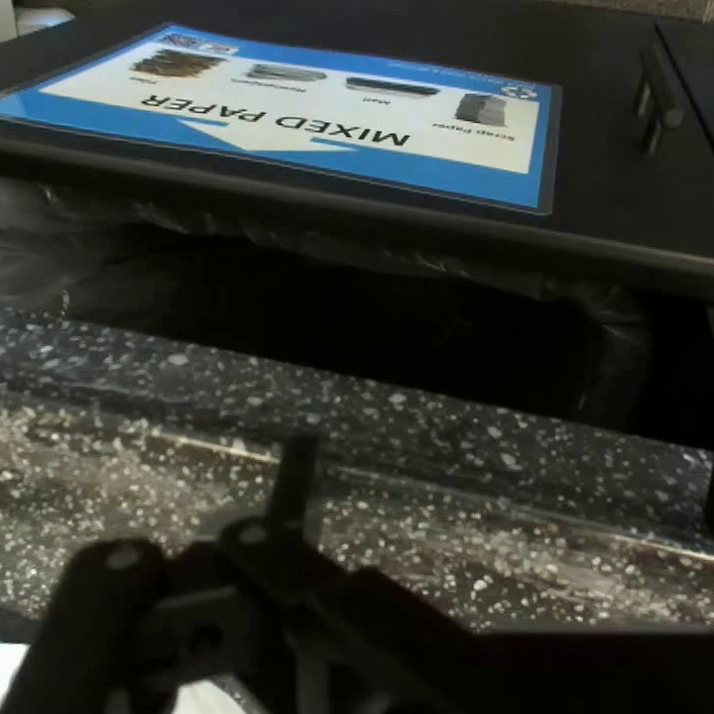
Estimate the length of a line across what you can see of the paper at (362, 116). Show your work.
True span: about 28.3 cm
Endpoints: (77, 67), (552, 149)
Span in the image = sqrt((552 - 77)^2 + (149 - 67)^2) = 482 px
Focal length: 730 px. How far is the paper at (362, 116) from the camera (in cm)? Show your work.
Distance from the camera = focal length * true span / span in the image = 730 * 28.3 / 482 = 42.9 cm
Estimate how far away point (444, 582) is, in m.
0.17
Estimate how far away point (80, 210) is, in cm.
38.1
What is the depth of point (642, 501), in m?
0.16
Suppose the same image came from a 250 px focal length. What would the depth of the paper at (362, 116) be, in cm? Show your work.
Distance from the camera = focal length * true span / span in the image = 250 * 28.3 / 482 = 14.7 cm
